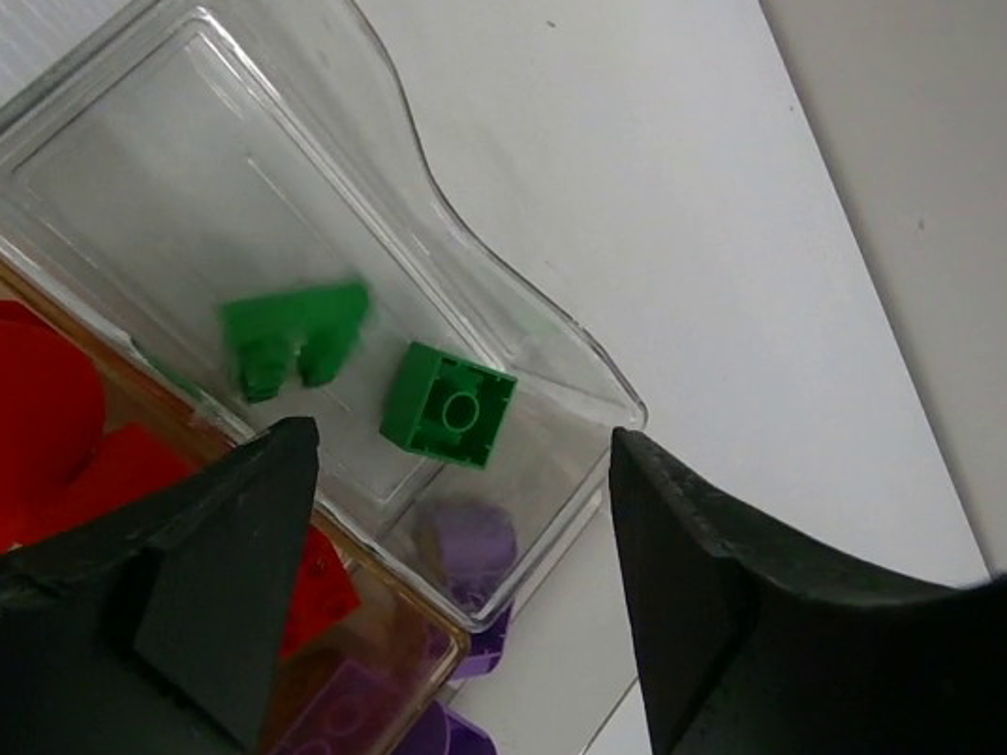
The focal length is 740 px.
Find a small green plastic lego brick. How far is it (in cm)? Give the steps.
Pixel: (303, 331)
Opposite edges: (234, 354), (359, 328)
Size in the image = √((359 − 234)² + (354 − 328)²) = 128 px
Real size ≈ 3.8 cm
Distance from the camera = focal length × real size / size in the image = 740 × 3.8 / 128 = 22.0 cm
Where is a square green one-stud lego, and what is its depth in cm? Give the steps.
Pixel: (448, 402)
Opposite edges: (391, 388), (499, 427)
Size in the image = √((499 − 391)² + (427 − 388)²) = 115 px
Real size ≈ 3.8 cm
Distance from the camera = focal length × real size / size in the image = 740 × 3.8 / 115 = 24.5 cm
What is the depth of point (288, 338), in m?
0.217
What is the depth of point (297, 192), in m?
0.214
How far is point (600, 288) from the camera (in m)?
0.284
